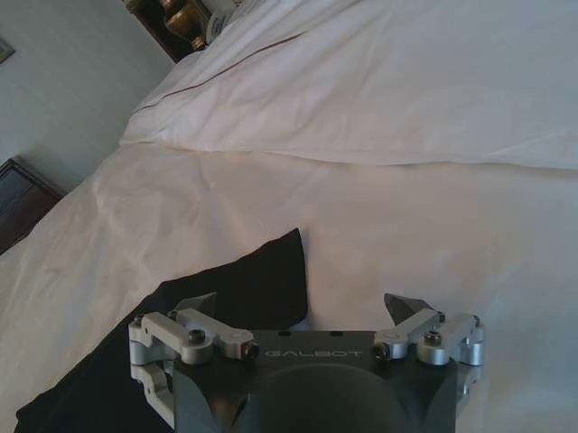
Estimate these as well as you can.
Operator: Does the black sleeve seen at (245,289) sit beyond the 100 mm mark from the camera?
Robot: Yes
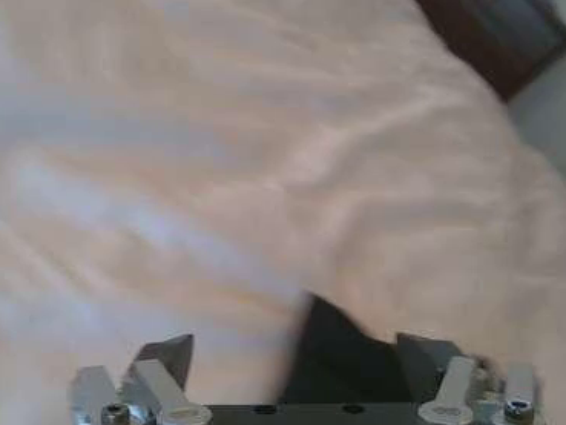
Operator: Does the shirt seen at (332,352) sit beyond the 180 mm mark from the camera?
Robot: Yes
